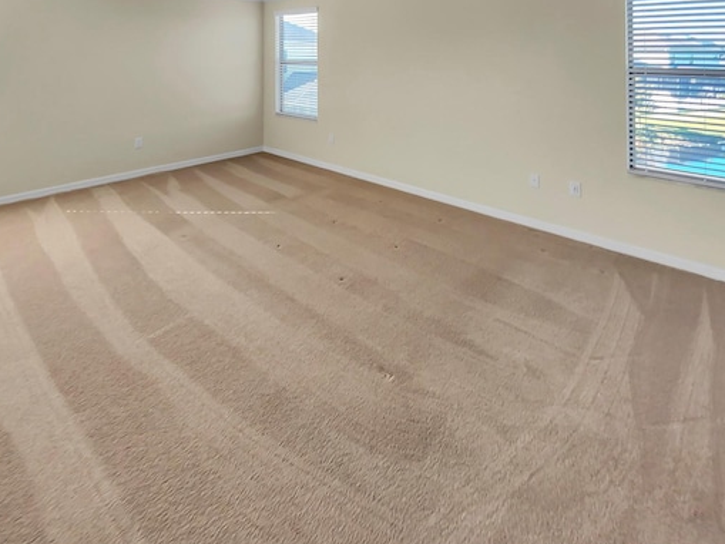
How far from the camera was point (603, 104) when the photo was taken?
3.92 m

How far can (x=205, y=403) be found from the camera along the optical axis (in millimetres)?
2185

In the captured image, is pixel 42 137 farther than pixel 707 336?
Yes

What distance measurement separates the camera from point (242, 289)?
3.24 m

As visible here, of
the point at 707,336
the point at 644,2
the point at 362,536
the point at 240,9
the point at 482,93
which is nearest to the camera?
the point at 362,536

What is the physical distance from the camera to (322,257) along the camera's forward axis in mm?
3807

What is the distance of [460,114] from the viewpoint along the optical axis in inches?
192

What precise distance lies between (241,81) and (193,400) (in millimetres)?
5672

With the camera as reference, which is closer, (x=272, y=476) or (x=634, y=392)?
(x=272, y=476)

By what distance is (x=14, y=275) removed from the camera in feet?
10.8

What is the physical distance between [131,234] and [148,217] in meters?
0.46

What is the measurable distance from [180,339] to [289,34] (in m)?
5.30

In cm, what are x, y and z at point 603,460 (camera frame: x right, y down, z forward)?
(90, 71, 199)

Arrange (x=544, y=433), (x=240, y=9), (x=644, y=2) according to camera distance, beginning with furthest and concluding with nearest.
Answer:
(x=240, y=9), (x=644, y=2), (x=544, y=433)

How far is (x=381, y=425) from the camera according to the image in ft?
6.98

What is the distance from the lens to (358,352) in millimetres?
2634

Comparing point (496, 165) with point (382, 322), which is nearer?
point (382, 322)

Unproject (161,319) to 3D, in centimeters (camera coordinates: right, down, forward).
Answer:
(-117, 28, 283)

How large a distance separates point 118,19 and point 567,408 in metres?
5.76

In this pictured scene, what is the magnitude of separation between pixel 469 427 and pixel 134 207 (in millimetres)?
4024

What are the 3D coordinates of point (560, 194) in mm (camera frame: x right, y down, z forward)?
(1684, -673, 4366)

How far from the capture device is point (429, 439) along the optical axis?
206 cm

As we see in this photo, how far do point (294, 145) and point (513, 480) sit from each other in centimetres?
575
